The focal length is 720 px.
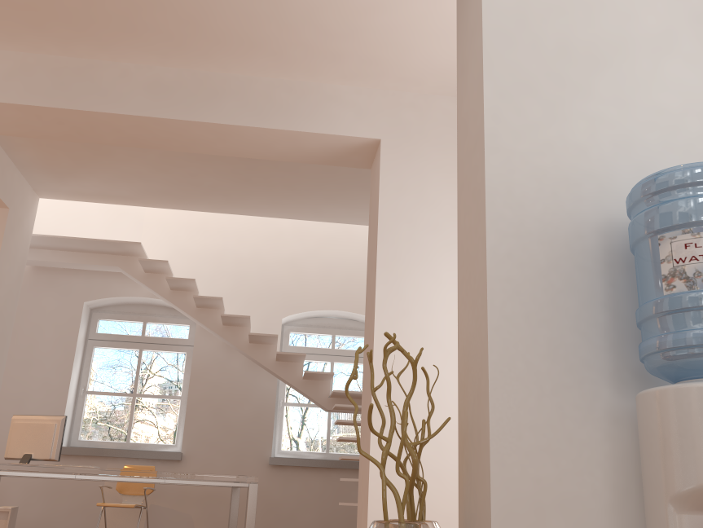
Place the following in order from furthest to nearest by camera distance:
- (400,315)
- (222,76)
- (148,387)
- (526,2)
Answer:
(148,387) → (222,76) → (400,315) → (526,2)

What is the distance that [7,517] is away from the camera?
20.0ft

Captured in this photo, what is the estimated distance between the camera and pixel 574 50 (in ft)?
8.17

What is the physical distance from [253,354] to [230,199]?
5.62 feet

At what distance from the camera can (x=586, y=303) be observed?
2207 mm

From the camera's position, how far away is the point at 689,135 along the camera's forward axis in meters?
2.44

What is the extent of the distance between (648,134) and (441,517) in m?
2.77

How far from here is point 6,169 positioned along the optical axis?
6.51 metres

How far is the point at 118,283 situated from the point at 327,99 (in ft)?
14.7

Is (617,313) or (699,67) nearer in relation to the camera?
(617,313)

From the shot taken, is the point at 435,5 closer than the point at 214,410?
Yes

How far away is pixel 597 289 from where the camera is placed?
2.22m

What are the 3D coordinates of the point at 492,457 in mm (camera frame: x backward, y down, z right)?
(-2033, 541, 395)

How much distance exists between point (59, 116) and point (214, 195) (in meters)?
2.36

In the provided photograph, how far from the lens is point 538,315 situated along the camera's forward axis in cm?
218

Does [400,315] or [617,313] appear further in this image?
[400,315]

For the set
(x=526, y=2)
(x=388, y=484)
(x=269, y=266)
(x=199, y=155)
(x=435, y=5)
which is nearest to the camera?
(x=388, y=484)

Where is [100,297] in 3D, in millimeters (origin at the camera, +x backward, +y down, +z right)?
(-8439, 382, -2921)

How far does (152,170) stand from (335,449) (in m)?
5.26

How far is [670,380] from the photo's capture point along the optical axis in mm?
1934

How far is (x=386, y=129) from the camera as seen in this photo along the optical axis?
5.08 m

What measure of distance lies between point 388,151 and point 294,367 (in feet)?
11.3

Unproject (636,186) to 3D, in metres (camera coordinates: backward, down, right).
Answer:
(-2.05, -0.22, 0.81)
